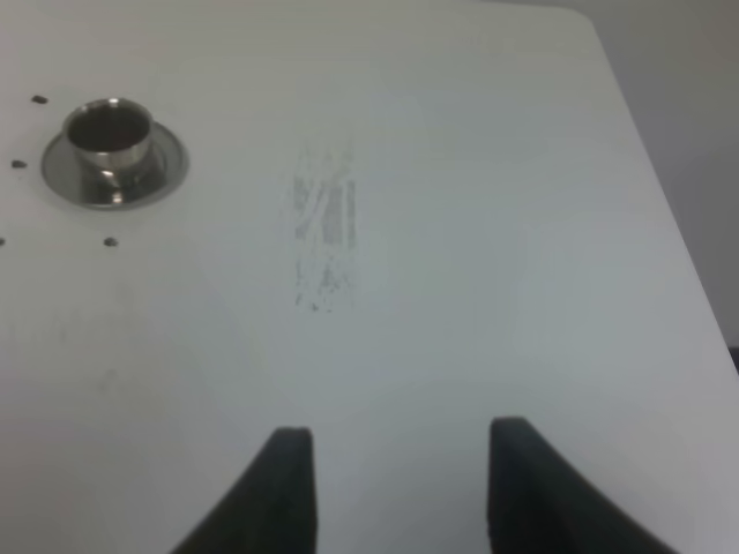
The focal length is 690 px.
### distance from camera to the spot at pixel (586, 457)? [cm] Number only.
38.7

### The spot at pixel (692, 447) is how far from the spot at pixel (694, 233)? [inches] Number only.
21.7

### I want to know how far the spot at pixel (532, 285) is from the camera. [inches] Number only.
18.3

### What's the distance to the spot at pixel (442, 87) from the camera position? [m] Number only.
0.601

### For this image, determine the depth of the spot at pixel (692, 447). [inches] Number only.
15.6

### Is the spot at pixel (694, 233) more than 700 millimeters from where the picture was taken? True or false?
true

